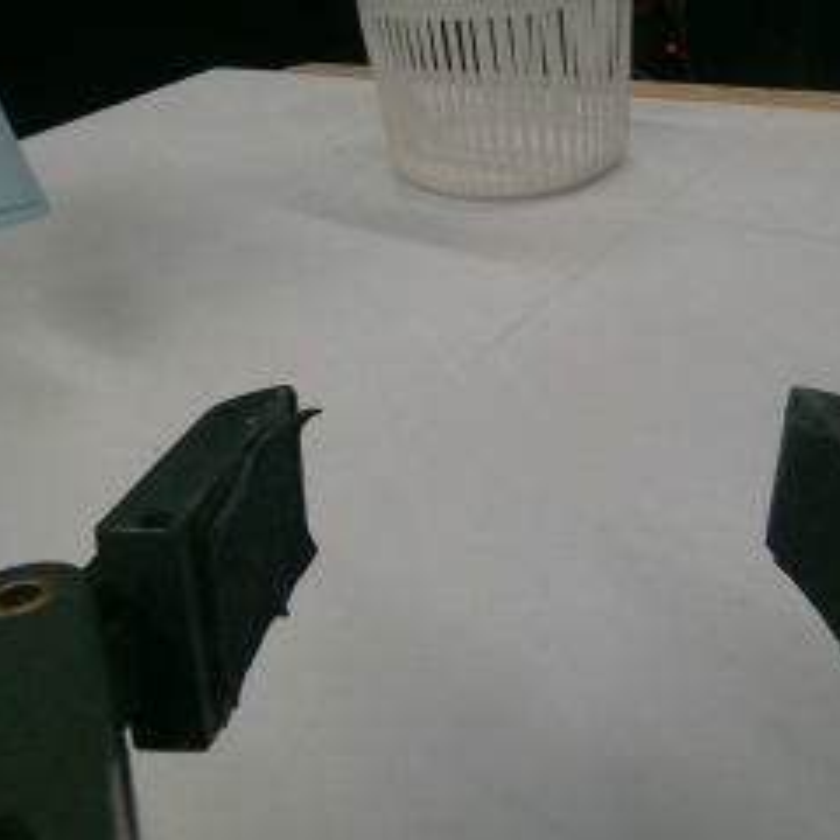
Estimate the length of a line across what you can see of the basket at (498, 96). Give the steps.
True span ≈ 11.8 cm
Opposite edges: (379, 99), (628, 99)
Span in the image = 628 - 379 = 249 px
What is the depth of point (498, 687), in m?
0.160
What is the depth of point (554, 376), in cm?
24.5
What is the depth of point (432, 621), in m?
0.176
